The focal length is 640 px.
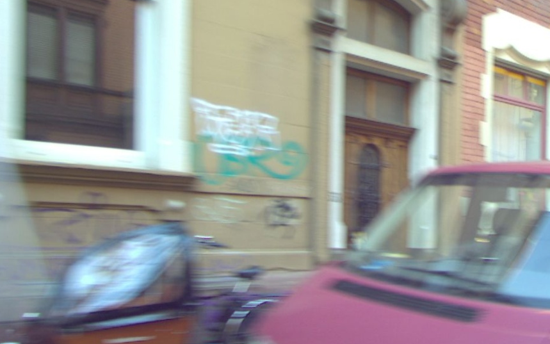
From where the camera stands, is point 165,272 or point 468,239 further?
point 165,272

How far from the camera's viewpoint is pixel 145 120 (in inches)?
226

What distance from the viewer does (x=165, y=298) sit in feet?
15.2

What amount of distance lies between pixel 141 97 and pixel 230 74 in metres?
0.83

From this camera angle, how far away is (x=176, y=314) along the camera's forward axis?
184 inches

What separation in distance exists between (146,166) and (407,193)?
2438mm

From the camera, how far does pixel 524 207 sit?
14.0 feet

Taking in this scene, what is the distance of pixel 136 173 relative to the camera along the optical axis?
530 centimetres

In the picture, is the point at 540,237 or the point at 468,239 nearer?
the point at 540,237

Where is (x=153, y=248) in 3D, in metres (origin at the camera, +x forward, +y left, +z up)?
(5.22, 0.97, -0.60)

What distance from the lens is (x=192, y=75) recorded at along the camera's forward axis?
18.8 feet

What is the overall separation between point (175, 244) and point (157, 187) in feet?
2.31

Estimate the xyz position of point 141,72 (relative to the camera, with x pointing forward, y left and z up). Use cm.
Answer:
(572, 114, 81)

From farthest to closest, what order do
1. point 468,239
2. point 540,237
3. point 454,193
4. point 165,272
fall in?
1. point 165,272
2. point 468,239
3. point 540,237
4. point 454,193

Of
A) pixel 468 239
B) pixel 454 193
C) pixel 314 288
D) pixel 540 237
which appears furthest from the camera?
pixel 468 239

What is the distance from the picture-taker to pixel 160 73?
565cm

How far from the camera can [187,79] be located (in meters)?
5.74

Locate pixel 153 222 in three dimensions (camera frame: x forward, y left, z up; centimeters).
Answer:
(525, 98, -40)

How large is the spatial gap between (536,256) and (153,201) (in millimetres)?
3088

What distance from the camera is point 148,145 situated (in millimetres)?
5769

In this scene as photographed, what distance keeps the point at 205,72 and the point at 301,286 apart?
2963mm

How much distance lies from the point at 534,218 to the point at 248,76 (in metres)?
3.07
